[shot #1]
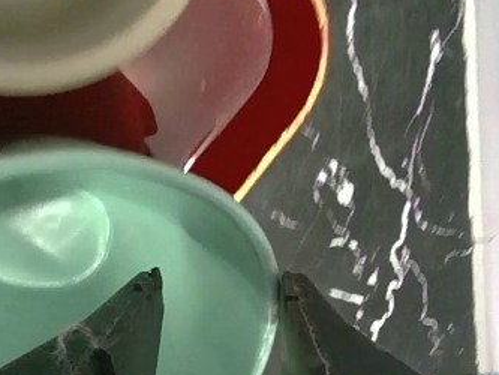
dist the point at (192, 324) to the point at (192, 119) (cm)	6.0
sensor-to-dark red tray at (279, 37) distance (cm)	18.4
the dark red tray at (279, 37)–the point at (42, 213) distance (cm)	8.1
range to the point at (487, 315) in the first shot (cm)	28.7
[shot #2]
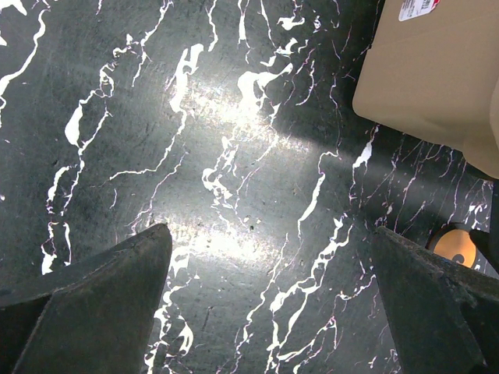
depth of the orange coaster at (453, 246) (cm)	37.7
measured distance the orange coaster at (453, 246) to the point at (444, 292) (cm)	35.5
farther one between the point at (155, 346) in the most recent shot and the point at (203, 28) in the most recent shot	point at (155, 346) in the most recent shot
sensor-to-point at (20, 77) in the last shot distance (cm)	22.3
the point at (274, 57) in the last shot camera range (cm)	27.0
